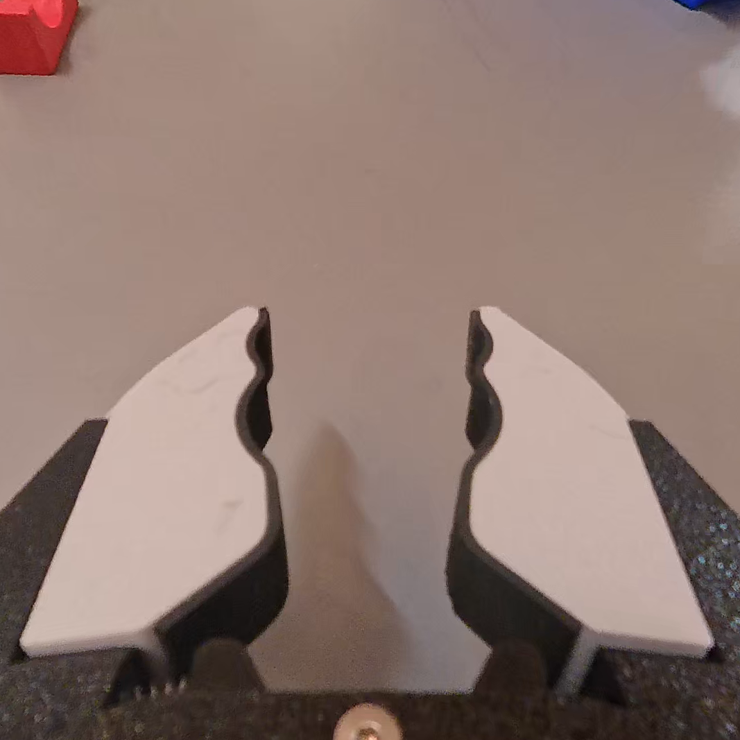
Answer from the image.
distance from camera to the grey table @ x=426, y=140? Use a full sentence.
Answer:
The grey table @ x=426, y=140 sits 269 mm from the camera.
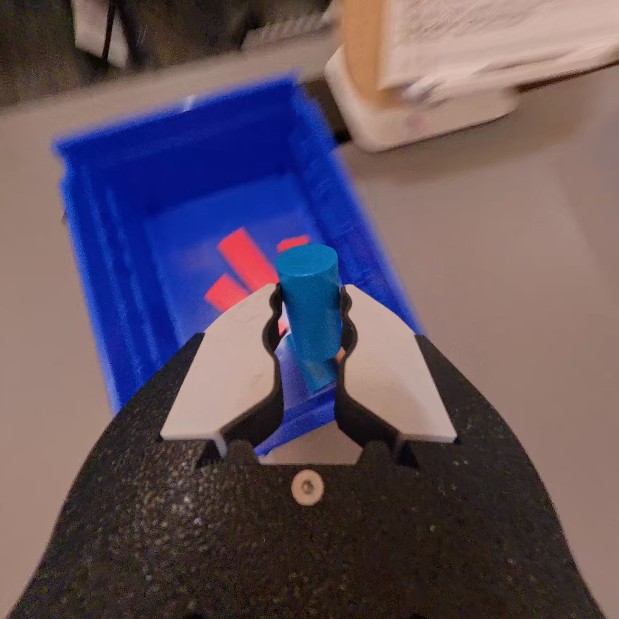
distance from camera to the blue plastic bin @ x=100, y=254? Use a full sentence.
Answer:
The blue plastic bin @ x=100, y=254 sits 211 mm from the camera.
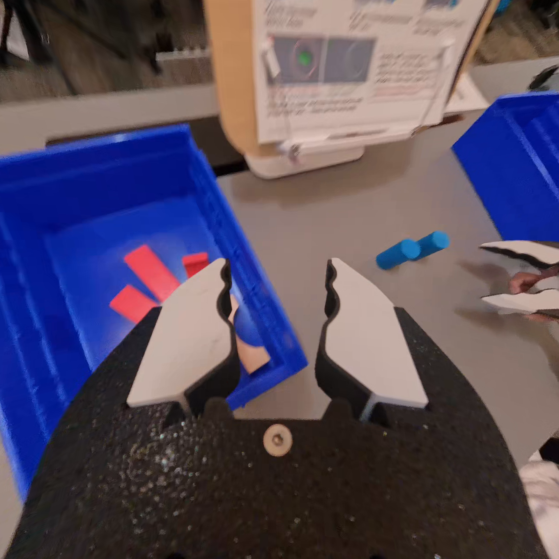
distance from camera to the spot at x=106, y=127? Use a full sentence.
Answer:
The spot at x=106, y=127 sits 338 mm from the camera.
